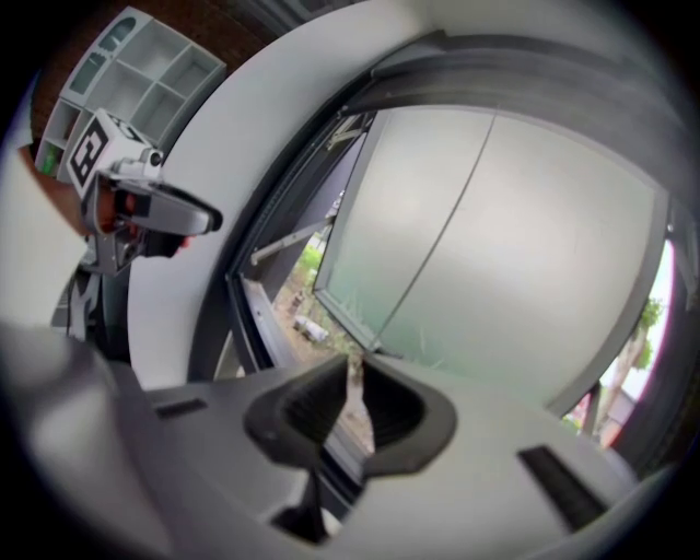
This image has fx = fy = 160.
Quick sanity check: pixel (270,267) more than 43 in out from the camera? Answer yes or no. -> No
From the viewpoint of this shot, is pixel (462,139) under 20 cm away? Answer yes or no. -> No
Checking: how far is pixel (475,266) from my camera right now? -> 31 cm, roughly.
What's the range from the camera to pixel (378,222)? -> Around 49 cm.
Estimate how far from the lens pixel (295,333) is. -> The depth is 201 cm.
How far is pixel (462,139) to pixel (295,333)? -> ~227 cm
